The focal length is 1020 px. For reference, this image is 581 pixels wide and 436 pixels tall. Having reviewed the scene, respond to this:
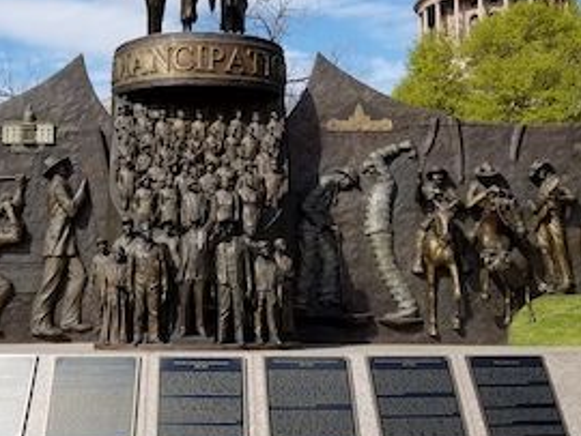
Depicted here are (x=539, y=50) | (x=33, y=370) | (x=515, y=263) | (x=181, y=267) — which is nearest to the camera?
(x=33, y=370)

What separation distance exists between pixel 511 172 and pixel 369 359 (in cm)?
528

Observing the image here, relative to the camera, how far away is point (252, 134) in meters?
13.0

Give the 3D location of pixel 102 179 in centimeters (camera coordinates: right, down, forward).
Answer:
(-252, -51, 1345)

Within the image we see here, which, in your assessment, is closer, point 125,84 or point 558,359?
point 558,359

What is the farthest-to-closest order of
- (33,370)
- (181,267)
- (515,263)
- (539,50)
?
(539,50) > (515,263) > (181,267) > (33,370)

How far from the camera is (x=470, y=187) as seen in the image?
14187mm

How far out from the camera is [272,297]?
1149cm

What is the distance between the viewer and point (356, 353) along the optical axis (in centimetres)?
1033

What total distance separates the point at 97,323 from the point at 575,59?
4183cm

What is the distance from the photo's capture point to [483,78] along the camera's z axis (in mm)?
51366

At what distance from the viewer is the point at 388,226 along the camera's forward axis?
45.5 ft

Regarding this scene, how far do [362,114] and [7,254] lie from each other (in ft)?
17.1

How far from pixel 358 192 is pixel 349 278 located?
1166 millimetres

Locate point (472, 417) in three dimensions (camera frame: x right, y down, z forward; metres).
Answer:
(1.65, 1.83, 9.76)

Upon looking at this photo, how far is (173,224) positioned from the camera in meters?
12.1

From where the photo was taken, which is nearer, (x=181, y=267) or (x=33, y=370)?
(x=33, y=370)

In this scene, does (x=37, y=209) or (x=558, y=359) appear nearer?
(x=558, y=359)

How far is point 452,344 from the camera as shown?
13829 millimetres

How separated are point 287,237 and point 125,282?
2.70 m

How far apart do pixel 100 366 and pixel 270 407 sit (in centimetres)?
169

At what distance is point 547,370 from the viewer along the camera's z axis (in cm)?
1039

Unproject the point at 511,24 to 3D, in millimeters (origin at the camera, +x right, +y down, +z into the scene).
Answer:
(11333, -10057, 53817)
